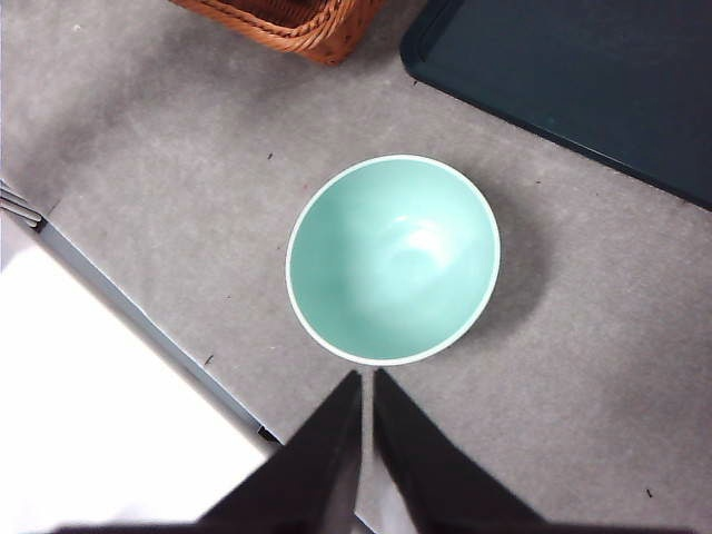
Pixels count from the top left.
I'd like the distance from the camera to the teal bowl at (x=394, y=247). Estimated at 33.0 centimeters.
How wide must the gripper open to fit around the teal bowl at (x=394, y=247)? Maybe 12.3 centimeters.
